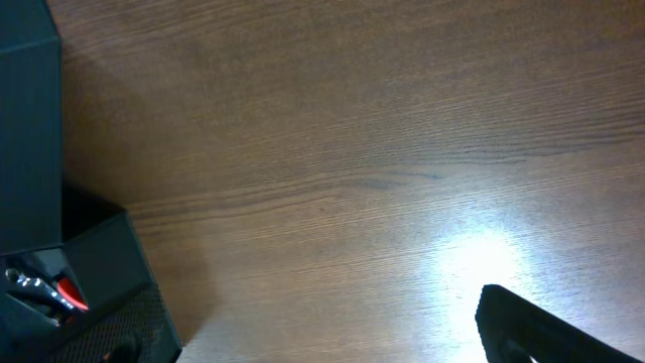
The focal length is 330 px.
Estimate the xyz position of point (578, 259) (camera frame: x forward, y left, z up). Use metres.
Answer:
(0.327, -0.262, -0.080)

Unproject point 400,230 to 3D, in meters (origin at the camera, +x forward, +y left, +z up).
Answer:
(0.326, -0.081, -0.050)

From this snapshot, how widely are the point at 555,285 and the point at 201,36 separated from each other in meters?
0.424

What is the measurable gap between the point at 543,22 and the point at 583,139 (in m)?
0.111

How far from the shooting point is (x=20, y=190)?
0.888ft

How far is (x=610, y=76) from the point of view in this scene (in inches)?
10.96

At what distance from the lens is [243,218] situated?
330mm

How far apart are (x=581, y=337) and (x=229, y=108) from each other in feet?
0.949

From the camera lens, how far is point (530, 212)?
1.035 ft

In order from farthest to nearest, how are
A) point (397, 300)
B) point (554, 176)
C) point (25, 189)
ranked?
point (397, 300) → point (554, 176) → point (25, 189)

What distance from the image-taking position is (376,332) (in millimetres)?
362

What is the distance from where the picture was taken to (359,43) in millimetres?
280

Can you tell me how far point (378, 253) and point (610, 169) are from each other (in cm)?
22.9

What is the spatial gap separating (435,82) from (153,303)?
0.896ft

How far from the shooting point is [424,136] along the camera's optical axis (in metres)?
0.300

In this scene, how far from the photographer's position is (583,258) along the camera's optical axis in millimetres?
327

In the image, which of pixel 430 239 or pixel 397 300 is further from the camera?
pixel 397 300

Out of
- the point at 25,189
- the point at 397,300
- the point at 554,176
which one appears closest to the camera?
the point at 25,189

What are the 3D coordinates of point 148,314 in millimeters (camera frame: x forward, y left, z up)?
(88, 46, -36)

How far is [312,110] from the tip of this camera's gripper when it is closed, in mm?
226

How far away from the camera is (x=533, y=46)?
275 millimetres

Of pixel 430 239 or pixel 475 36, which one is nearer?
pixel 475 36

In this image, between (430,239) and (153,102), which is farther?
(430,239)

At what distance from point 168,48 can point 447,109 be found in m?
0.254

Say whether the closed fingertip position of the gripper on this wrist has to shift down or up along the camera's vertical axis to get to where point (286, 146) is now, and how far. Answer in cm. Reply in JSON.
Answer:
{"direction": "up", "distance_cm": 6.6}

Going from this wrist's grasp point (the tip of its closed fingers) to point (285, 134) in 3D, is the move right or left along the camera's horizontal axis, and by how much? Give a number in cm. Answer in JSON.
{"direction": "left", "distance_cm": 3.1}

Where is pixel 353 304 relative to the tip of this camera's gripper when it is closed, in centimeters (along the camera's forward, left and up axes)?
(25.8, -3.7, -9.9)
